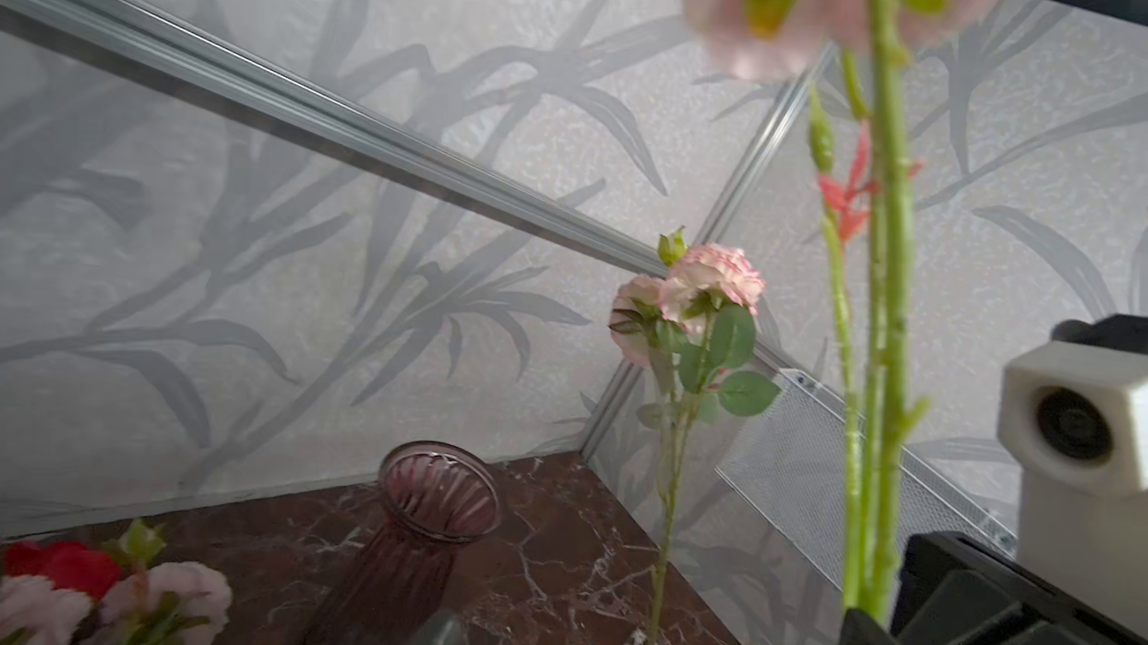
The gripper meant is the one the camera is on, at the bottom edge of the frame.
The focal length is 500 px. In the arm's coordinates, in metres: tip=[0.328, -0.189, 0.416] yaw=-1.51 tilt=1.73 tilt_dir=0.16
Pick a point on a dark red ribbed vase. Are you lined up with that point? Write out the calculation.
Dark red ribbed vase: pixel (441, 500)
Going straight down, the gripper lands: below the picture
Gap right in the picture ≈ -0.071 m
Gap up in the picture ≈ 0.296 m
Picture right, in the arm's axes = (cos(yaw), sin(yaw)) = (cos(-1.51), sin(-1.51)) = (0.061, -0.998)
Picture up, in the arm's axes = (-sin(yaw), cos(yaw)) = (0.998, 0.061)
Move = gap right * picture right + gap up * picture up = -0.071 * (0.061, -0.998) + 0.296 * (0.998, 0.061) = (0.291, 0.089) m
Target = tip + move = (0.328, -0.189) + (0.291, 0.089) = (0.619, -0.100) m
Length of the move = sqrt(0.291^2 + 0.089^2) = 0.304 m
Lined up (within 0.02 m)? 0.304 >= 0.02, so no
